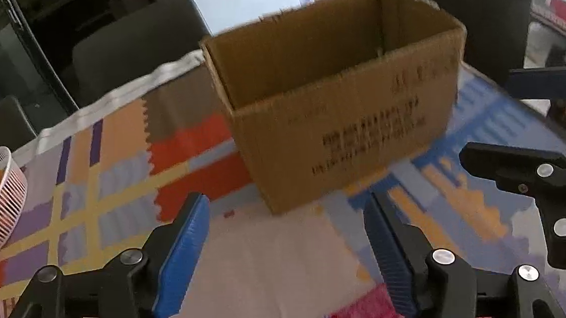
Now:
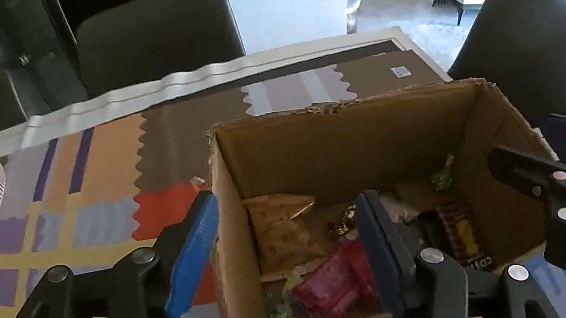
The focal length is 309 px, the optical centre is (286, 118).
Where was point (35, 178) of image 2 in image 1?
[56, 169]
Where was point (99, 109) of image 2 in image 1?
[103, 106]
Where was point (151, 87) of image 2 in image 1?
[145, 79]
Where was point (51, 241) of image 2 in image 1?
[79, 204]
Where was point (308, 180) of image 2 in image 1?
[275, 80]
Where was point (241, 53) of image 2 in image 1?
hidden
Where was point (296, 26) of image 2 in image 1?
hidden
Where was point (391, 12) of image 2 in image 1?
hidden
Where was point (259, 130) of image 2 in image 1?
[233, 37]
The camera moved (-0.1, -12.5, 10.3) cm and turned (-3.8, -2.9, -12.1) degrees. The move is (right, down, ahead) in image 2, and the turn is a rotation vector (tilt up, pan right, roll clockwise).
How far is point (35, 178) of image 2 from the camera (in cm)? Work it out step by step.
In image 1: (56, 169)
Lens distortion: too large to triangulate
Estimated depth: about 37.9 cm
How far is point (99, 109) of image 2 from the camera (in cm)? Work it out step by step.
In image 1: (103, 106)
Lens distortion: too large to triangulate
Estimated depth: about 48.7 cm
